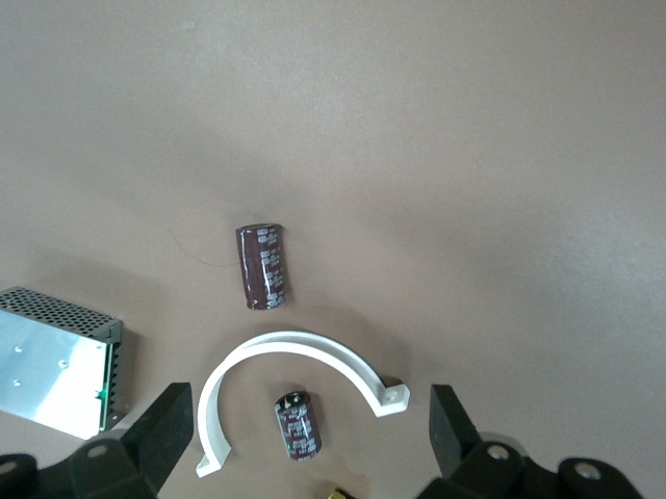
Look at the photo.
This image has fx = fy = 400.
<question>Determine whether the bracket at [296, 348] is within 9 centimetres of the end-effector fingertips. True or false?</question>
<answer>false</answer>
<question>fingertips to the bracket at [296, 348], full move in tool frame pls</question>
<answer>2.1 centimetres left / 2.3 centimetres down / 14.3 centimetres forward</answer>
